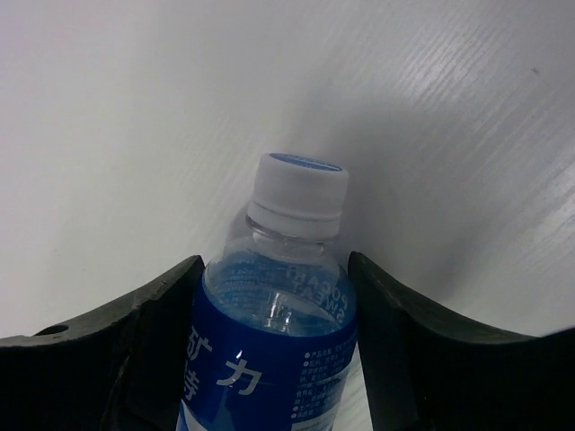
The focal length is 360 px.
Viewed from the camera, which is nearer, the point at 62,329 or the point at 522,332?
the point at 62,329

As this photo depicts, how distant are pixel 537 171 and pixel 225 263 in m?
0.11

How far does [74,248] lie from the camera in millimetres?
199

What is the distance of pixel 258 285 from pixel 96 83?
5.31 inches

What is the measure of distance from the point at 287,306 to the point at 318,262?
22 mm

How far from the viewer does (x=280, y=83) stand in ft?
0.47

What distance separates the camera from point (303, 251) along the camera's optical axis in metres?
0.12

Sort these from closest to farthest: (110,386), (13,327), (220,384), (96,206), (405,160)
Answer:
(110,386)
(220,384)
(405,160)
(96,206)
(13,327)

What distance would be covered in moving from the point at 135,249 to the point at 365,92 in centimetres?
13.7

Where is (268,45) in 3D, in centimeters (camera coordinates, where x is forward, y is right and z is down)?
(14.2, -0.8, -6.9)

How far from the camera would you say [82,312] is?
209 millimetres

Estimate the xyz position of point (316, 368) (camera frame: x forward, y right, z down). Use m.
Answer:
(0.105, 0.008, 0.044)

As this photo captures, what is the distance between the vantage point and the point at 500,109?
0.12m

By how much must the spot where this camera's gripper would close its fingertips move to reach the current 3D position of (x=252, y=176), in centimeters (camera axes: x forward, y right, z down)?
(0.7, -1.1, -3.7)

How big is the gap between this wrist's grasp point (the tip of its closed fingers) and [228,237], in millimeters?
31

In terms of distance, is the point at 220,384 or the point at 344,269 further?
the point at 344,269

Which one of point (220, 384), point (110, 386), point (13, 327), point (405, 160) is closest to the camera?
point (110, 386)

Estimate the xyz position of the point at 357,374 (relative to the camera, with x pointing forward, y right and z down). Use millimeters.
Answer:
(161, 31, 72)

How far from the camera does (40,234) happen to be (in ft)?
0.67

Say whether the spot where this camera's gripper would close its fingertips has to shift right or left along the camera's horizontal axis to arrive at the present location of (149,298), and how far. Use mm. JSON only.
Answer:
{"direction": "left", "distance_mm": 33}

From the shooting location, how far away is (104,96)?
6.74 inches

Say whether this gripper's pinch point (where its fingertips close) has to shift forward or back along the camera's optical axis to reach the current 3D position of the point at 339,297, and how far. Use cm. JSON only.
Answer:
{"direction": "back", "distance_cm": 3.3}

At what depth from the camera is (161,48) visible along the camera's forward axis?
156mm

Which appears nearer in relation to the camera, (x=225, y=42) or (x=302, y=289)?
(x=302, y=289)

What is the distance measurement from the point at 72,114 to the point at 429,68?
0.17 meters

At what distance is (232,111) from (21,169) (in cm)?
13.7

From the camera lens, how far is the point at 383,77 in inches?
5.17
